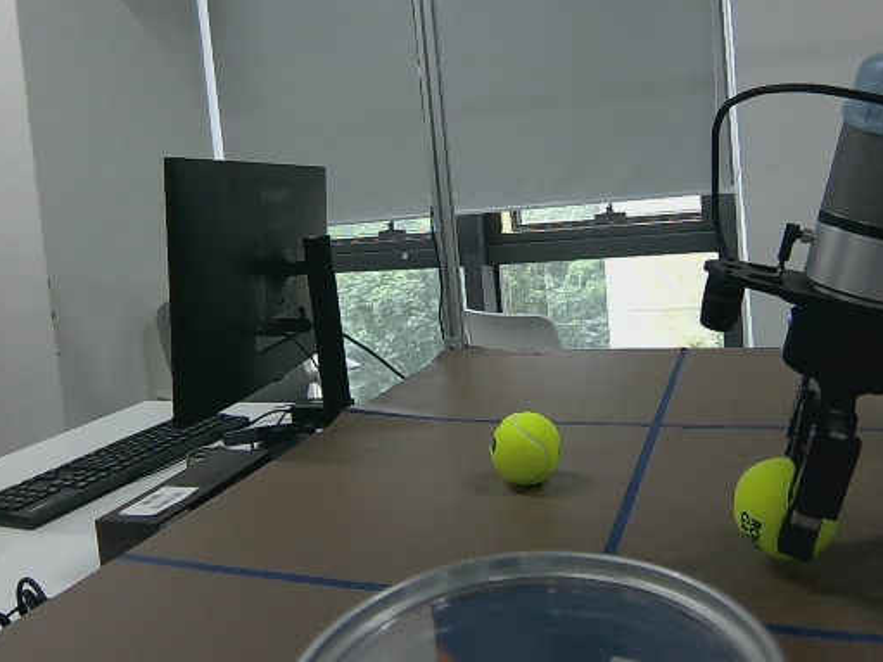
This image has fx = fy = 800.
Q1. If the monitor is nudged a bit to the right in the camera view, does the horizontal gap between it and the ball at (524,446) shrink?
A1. yes

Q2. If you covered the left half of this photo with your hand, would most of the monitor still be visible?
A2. no

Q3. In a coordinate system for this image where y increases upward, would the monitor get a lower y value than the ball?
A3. no

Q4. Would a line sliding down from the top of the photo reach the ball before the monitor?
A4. no

